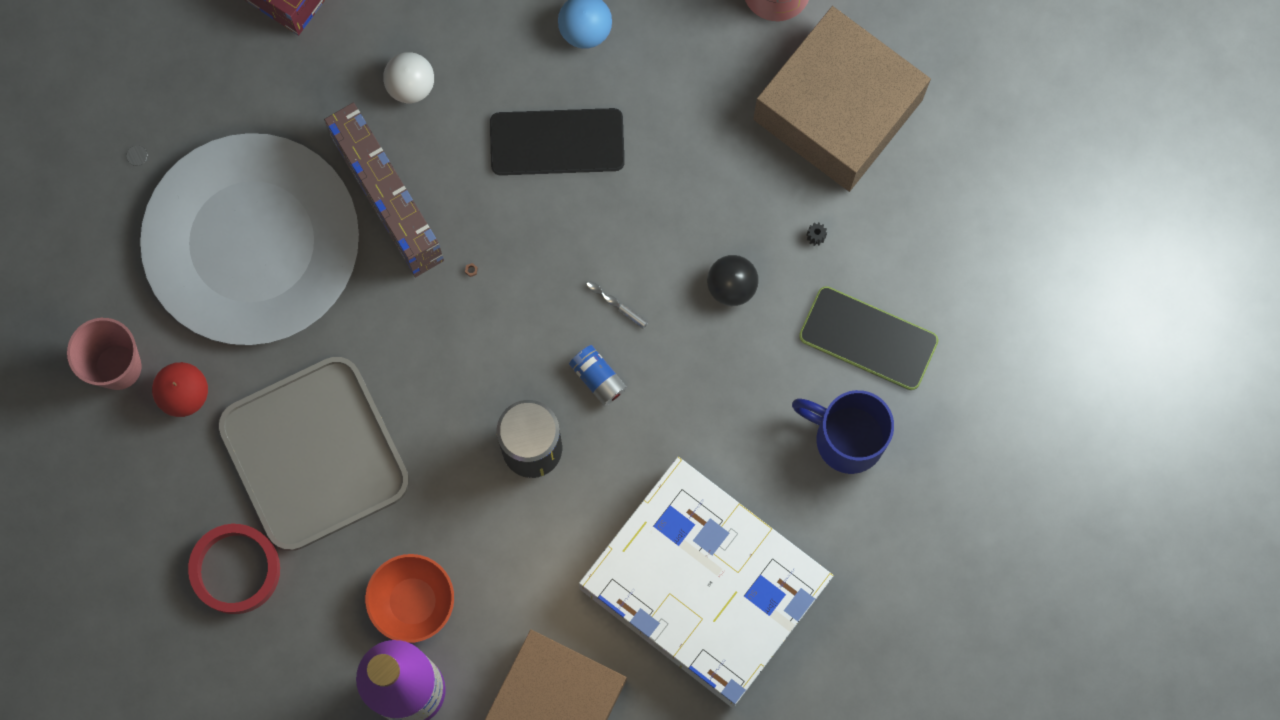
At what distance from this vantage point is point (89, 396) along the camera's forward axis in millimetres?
2710

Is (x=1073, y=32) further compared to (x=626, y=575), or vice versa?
(x=1073, y=32)

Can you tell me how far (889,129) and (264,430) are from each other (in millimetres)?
759

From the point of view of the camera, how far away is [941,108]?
109.42 inches

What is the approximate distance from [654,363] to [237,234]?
0.486 metres

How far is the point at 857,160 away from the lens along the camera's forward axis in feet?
8.800

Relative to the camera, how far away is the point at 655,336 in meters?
2.726

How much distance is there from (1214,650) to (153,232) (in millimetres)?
1247

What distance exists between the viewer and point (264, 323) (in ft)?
8.904

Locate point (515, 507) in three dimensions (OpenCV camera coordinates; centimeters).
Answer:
(-13.6, 16.1, 268.8)

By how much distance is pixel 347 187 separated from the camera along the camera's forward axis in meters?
2.758

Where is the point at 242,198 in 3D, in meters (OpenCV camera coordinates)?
(-0.444, -0.180, 2.751)

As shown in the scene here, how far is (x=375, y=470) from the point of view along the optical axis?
2692 millimetres

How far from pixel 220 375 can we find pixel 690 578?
1.865 feet

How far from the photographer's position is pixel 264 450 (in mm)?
2696
